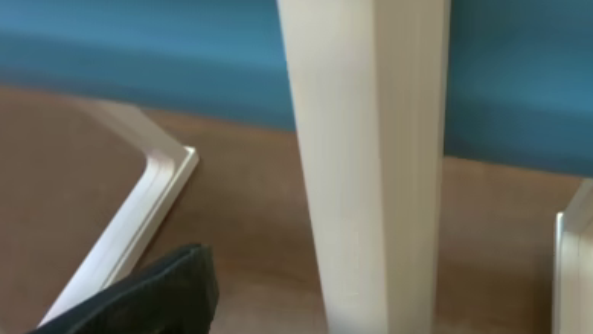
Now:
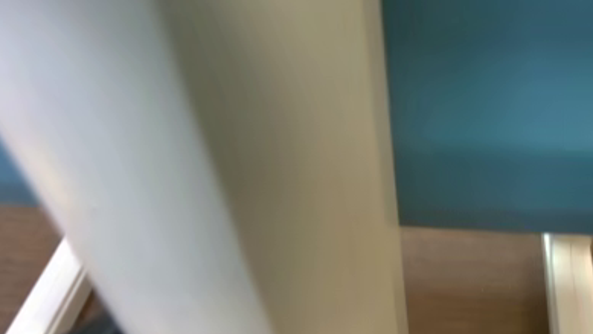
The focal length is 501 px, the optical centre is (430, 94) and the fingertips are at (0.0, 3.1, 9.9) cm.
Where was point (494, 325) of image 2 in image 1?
[505, 299]
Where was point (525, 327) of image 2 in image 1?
[530, 304]
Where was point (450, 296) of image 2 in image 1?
[468, 269]
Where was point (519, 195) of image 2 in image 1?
[526, 139]
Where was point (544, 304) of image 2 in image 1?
[550, 284]
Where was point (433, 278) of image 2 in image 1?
[455, 251]
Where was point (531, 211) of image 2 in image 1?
[534, 151]
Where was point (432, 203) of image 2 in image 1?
[469, 139]
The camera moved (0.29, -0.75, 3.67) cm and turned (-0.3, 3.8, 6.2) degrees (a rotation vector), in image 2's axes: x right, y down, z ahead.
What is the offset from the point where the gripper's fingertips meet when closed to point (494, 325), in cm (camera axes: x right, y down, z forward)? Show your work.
In image 1: (505, 299)
Lens distortion: small
With the camera's turn undone = (505, 299) rotated by (0.3, -3.8, -6.2) degrees = (493, 287)
Shift in y = 287 - 325 = -38 px
Pixels from centre = 287 - 94 = 193 px
Depth = (focal length * move down - pixels from centre * move ahead) / shift = (501 * (-0.75) - 193 * 3.67) / (-38) = (-375.75 - 708.31) / (-38) = -1084.06 / (-38) = 28.5 cm
Right of the camera = (x - centre x) * depth / focal length = (494 - 430) * 28.5 / 501 = 3.6 cm
Down from the camera = (y - centre y) * depth / focal length = (325 - 94) * 28.5 / 501 = 13.1 cm
From the fingertips = (right, down, depth) - fingertips = (3.6, 13.1, 28.5) - (0.0, 3.1, 9.9) = (3.6, 10.0, 18.6) cm
Would closing now pinch that exact spot? no
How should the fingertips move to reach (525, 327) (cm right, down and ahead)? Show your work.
In image 1: (530, 304)
Lens distortion: small
With the camera's turn undone = (530, 304) rotated by (0.3, -3.8, -6.2) degrees = (517, 288)
Shift in y = 288 - 327 = -39 px
Pixels from centre = 288 - 94 = 194 px
Depth = (focal length * move down - pixels from centre * move ahead) / shift = (501 * (-0.75) - 194 * 3.67) / (-39) = (-375.75 - 711.98) / (-39) = -1087.73 / (-39) = 27.9 cm
Right of the camera = (x - centre x) * depth / focal length = (525 - 430) * 27.9 / 501 = 5.3 cm
Down from the camera = (y - centre y) * depth / focal length = (327 - 94) * 27.9 / 501 = 13.0 cm
From the fingertips = (right, down, depth) - fingertips = (5.3, 13.0, 27.9) - (0.0, 3.1, 9.9) = (5.3, 9.9, 18.0) cm
Would closing now pinch that exact spot? no
